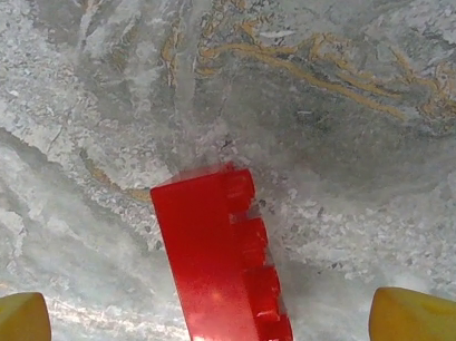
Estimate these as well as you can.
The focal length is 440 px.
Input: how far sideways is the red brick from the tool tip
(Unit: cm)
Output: 0.3 cm right
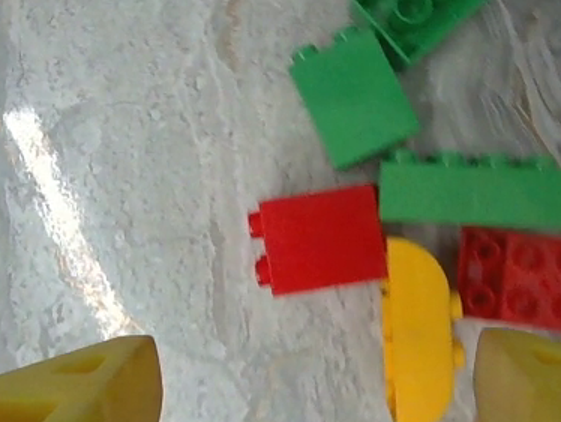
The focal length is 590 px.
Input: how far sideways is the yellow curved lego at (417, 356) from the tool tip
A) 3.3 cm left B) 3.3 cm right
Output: B)
